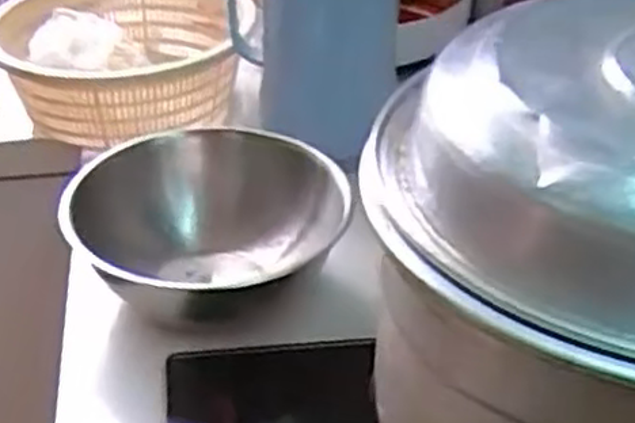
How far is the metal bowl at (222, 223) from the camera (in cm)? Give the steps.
Edge pixels: (58, 223), (349, 223)
Actual span ≈ 23.3 cm
Apparent span = 349 − 58 = 291 px
Focal length ≈ 910 px
Depth = focal length × actual span / apparent span = 910 × 23.3 / 291 = 72.9 cm
